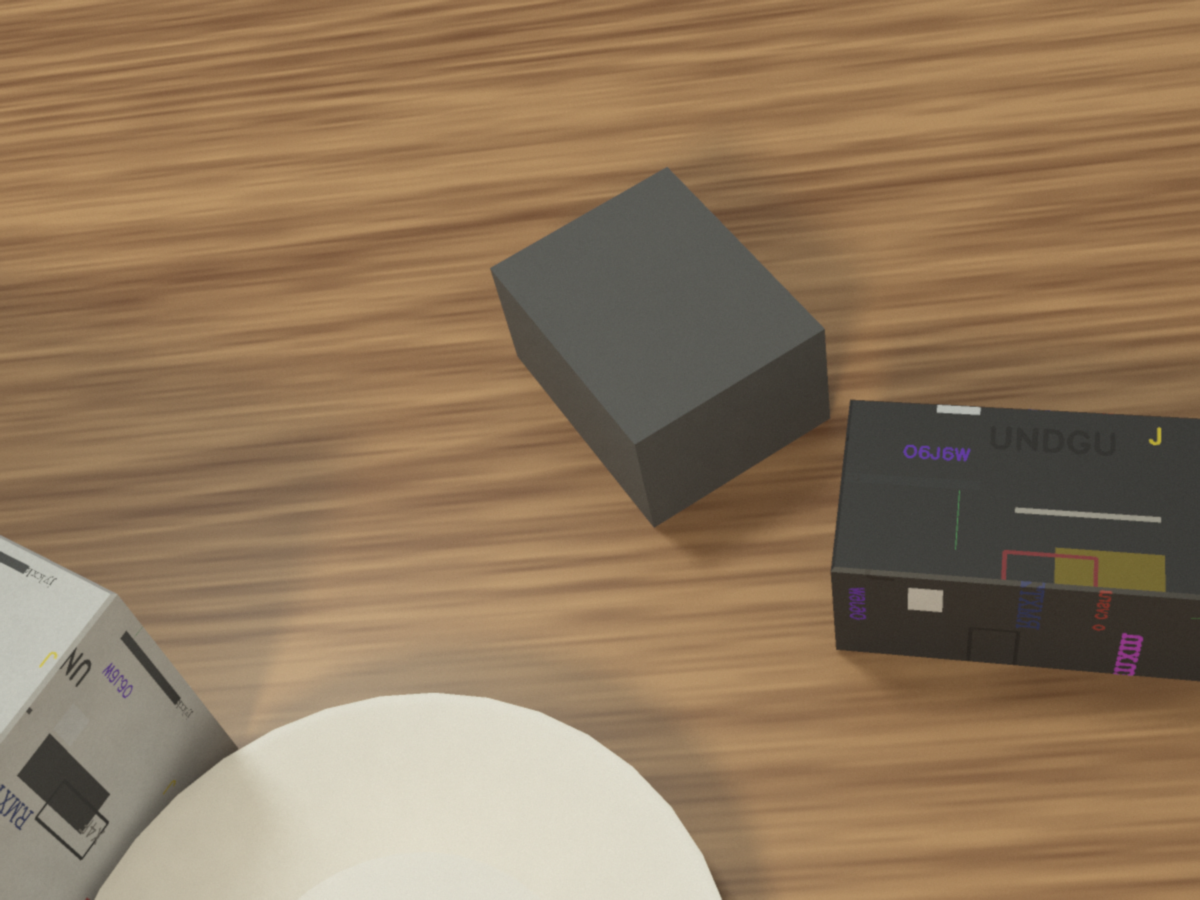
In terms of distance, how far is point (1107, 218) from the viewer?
1.435 ft

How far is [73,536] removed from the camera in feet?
1.41

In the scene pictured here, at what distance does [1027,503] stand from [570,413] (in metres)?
0.12

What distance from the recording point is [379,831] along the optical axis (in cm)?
36.3

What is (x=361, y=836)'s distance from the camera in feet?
1.19

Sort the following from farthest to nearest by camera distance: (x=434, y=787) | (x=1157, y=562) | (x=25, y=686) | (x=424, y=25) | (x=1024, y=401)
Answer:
(x=424, y=25) → (x=1024, y=401) → (x=434, y=787) → (x=1157, y=562) → (x=25, y=686)

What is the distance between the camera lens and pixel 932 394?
1.359ft

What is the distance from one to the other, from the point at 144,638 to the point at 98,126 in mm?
234

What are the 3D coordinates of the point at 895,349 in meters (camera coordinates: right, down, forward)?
(0.075, -0.026, 0.424)

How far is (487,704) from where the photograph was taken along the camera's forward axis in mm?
364

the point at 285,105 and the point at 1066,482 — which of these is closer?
the point at 1066,482

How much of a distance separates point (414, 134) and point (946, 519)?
0.723 feet

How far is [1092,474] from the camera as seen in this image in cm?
35.2

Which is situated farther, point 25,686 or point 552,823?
point 552,823

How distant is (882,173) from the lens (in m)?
0.46

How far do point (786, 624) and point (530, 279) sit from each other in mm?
104

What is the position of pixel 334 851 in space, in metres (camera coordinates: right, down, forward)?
(-0.058, 0.087, 0.363)
